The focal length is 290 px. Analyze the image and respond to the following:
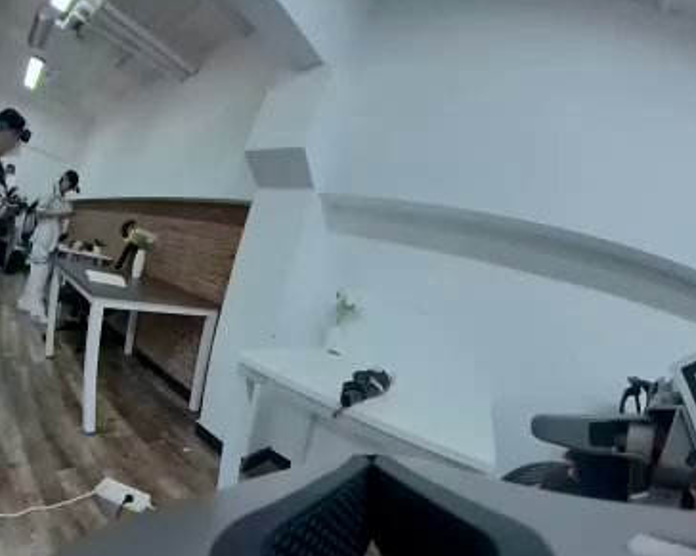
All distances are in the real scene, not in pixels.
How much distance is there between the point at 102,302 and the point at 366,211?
54.30 inches

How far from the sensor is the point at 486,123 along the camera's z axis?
1.117m

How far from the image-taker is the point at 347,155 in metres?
1.397

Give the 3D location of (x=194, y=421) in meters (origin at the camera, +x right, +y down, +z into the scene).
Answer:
(-1.006, 0.895, 1.603)

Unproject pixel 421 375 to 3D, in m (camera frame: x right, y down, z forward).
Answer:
(0.316, 0.418, 1.163)

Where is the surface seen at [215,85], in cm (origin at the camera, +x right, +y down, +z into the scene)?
(-123.2, -180.6, 235.2)

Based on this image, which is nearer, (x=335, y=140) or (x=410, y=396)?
(x=410, y=396)

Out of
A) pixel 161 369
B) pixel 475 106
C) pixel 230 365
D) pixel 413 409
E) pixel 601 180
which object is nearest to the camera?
pixel 413 409

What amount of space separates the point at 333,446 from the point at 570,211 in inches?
57.89

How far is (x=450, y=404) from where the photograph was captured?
0.911m

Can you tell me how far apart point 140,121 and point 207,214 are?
2.393 meters

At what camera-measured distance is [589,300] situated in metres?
0.922

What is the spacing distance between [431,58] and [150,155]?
2.792 m

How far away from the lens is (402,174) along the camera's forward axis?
1.234 m

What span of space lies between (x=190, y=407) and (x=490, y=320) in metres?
1.939

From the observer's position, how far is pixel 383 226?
1398 mm

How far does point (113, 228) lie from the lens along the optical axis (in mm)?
3005

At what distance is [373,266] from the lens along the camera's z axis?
137.5 cm

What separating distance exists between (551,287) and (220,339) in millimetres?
1622

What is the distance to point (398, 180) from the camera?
1.237m

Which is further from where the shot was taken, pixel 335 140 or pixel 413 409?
pixel 335 140

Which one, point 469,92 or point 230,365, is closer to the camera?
point 469,92

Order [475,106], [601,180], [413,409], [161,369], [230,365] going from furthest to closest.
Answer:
[161,369] > [230,365] > [475,106] > [601,180] > [413,409]
